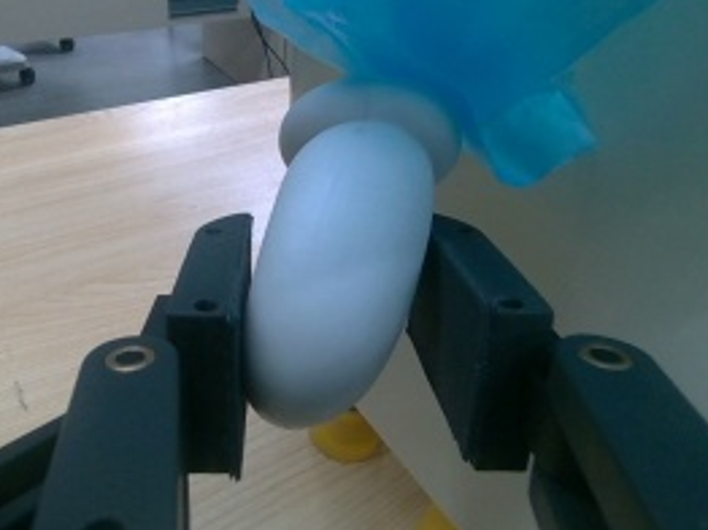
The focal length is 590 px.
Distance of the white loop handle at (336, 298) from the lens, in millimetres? 78mm.
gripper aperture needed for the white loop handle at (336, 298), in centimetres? 2.2cm.
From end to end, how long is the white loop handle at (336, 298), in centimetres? 4.6cm.
